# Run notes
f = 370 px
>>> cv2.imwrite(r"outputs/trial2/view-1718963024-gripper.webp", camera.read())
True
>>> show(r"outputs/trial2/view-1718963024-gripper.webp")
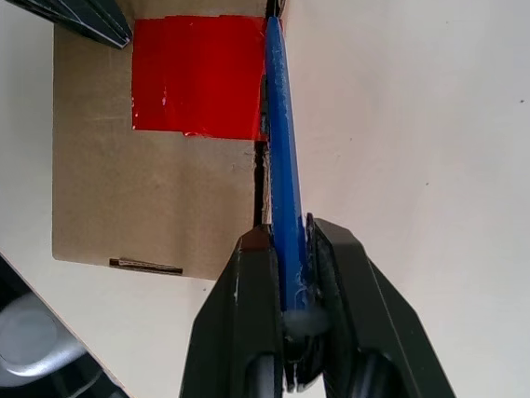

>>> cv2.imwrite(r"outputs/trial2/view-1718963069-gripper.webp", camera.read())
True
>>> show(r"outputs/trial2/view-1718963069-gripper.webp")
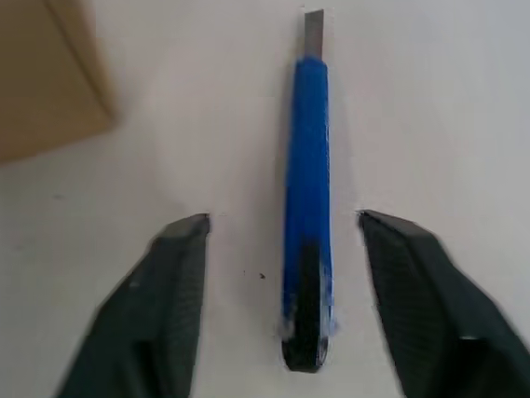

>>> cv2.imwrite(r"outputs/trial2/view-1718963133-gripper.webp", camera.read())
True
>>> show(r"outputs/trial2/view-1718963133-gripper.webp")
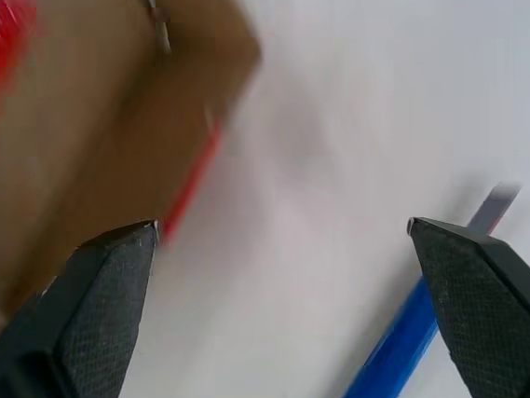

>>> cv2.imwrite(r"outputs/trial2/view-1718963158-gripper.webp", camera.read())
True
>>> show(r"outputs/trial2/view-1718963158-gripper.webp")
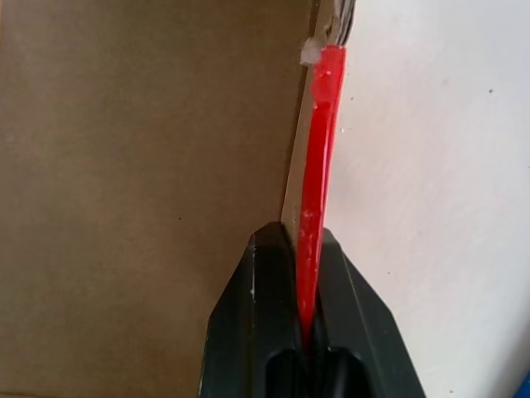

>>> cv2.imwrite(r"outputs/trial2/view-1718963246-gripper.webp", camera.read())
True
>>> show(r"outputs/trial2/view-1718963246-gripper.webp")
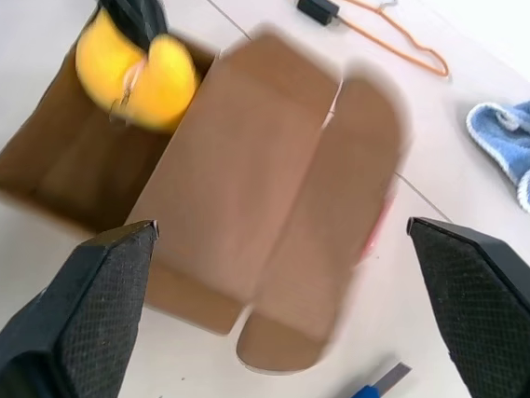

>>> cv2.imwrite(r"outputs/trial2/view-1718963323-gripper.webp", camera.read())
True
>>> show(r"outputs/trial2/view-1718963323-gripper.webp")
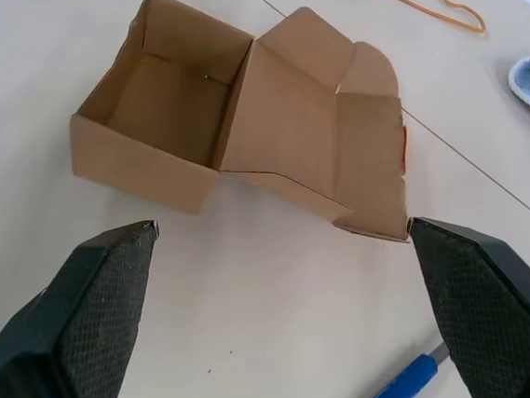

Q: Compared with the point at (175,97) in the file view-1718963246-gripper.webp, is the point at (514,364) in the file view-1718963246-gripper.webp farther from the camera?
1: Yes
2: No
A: 2: No
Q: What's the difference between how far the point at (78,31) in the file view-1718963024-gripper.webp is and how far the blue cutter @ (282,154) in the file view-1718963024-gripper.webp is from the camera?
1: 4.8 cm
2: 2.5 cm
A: 1: 4.8 cm
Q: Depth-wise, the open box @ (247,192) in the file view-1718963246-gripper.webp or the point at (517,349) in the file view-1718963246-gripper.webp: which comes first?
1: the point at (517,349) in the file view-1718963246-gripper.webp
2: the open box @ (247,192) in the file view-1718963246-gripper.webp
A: 1: the point at (517,349) in the file view-1718963246-gripper.webp
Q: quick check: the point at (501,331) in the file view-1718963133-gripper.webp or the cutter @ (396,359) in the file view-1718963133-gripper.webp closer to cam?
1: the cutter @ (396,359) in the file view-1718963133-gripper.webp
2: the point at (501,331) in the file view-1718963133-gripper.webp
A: 2: the point at (501,331) in the file view-1718963133-gripper.webp
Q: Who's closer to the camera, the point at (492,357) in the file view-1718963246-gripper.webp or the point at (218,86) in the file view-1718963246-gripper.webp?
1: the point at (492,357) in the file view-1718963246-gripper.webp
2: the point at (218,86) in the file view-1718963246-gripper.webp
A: 1: the point at (492,357) in the file view-1718963246-gripper.webp
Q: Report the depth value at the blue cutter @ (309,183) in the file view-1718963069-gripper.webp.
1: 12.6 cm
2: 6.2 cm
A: 1: 12.6 cm
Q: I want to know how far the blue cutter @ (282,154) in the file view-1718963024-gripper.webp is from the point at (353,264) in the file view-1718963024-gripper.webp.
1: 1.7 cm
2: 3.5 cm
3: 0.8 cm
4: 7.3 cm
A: 2: 3.5 cm
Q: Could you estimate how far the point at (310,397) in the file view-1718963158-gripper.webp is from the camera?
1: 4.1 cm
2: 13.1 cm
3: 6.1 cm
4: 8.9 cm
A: 3: 6.1 cm
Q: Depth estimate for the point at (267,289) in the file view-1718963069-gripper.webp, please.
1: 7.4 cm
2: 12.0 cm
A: 2: 12.0 cm
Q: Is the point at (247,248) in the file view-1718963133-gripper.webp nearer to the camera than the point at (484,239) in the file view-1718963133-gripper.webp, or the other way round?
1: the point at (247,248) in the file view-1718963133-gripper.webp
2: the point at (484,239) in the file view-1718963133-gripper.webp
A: 2: the point at (484,239) in the file view-1718963133-gripper.webp
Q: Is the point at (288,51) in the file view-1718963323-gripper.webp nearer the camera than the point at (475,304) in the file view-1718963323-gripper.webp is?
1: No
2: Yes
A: 1: No
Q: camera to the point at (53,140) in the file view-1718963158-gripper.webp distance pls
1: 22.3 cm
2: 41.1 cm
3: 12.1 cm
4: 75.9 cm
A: 3: 12.1 cm
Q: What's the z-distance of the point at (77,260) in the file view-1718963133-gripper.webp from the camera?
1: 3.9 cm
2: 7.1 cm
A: 2: 7.1 cm
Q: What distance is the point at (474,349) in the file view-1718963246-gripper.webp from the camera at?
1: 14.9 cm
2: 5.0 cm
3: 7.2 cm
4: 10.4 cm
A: 3: 7.2 cm
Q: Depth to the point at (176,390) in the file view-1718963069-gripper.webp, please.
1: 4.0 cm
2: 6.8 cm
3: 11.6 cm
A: 2: 6.8 cm
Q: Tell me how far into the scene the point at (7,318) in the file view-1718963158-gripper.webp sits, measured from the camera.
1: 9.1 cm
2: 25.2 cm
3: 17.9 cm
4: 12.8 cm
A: 4: 12.8 cm
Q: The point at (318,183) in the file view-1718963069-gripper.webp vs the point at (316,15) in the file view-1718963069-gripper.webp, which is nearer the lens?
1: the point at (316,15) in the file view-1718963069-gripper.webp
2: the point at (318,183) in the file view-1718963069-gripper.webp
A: 2: the point at (318,183) in the file view-1718963069-gripper.webp
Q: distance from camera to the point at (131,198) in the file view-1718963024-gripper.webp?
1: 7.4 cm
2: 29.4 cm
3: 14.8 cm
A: 3: 14.8 cm
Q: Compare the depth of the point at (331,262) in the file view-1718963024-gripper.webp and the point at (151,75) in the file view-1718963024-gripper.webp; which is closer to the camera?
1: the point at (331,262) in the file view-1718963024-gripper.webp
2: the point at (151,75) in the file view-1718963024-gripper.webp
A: 1: the point at (331,262) in the file view-1718963024-gripper.webp
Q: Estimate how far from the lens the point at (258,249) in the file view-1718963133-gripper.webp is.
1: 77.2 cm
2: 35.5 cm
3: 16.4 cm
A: 3: 16.4 cm
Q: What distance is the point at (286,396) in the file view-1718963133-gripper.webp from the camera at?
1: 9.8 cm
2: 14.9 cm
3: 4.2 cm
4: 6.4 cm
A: 2: 14.9 cm
